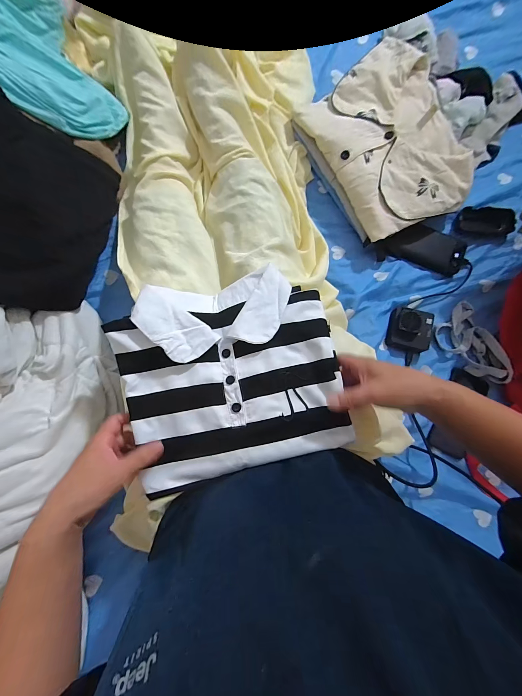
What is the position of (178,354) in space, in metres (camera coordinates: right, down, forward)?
(-0.104, 0.008, 0.343)

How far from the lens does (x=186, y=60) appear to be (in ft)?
1.56

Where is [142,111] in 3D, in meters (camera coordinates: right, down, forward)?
(-0.216, -0.432, 0.494)

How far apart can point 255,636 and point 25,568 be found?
225mm

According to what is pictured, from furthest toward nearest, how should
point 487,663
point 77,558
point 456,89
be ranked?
point 456,89, point 77,558, point 487,663

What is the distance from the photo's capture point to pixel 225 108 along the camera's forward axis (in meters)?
0.50

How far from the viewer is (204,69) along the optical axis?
0.48m

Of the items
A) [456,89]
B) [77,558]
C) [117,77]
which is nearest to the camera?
[77,558]

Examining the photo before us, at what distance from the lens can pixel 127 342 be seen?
34.4 centimetres

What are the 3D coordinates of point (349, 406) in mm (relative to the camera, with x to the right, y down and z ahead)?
(102, 68, 314)

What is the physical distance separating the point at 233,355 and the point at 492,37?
3.039 feet

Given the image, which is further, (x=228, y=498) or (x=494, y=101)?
(x=494, y=101)

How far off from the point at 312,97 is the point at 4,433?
31.66 inches

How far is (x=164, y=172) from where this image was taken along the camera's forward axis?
1.592 feet

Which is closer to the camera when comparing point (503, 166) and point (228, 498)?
point (228, 498)

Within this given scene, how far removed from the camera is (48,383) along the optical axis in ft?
1.36

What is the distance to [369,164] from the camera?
0.50 meters

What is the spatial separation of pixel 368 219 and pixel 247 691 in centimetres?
59.9

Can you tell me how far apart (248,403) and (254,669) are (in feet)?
0.74

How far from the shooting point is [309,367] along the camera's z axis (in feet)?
1.19

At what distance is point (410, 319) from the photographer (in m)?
0.52

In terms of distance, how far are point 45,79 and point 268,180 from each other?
0.39 meters

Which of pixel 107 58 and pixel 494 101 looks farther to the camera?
pixel 494 101
